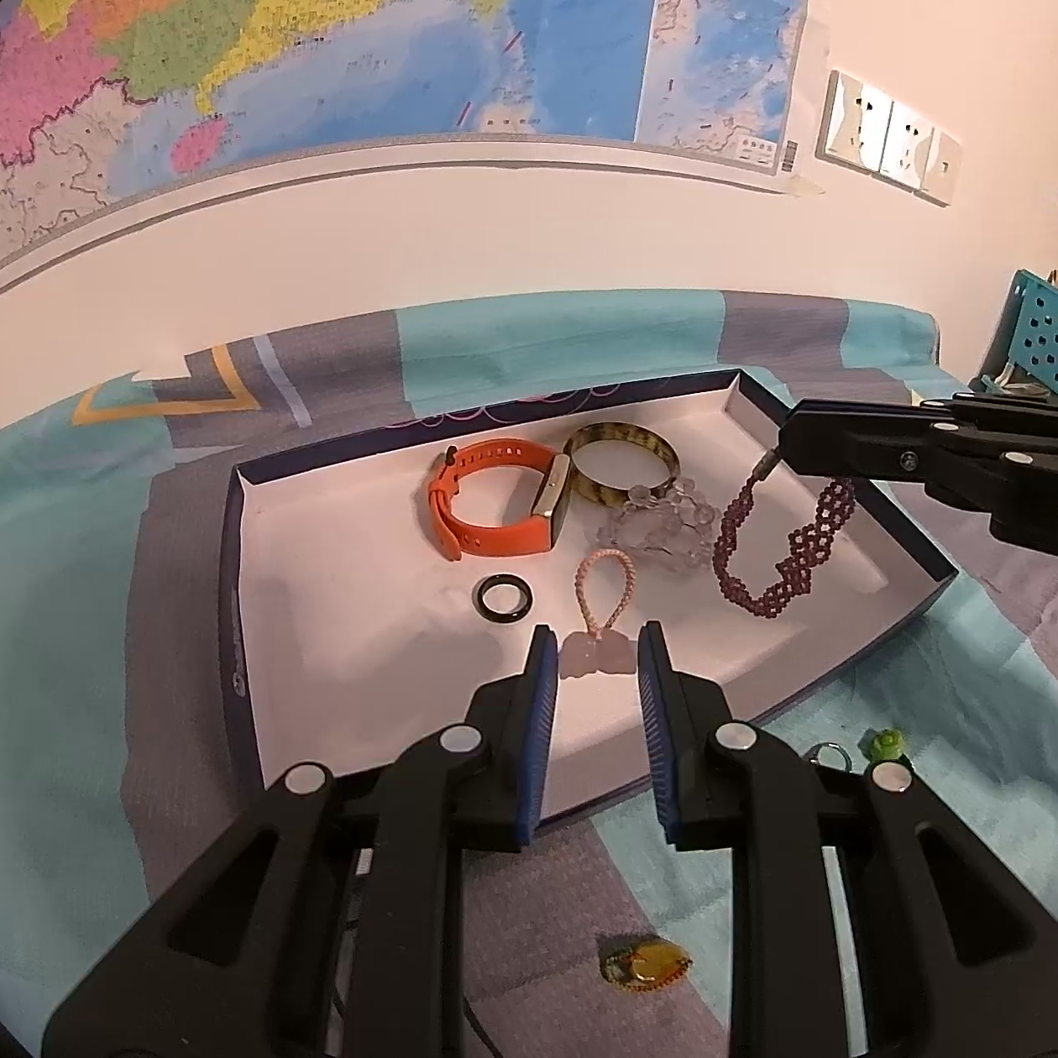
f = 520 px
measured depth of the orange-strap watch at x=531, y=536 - 22 centimeters
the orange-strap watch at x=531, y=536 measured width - 6 centimeters
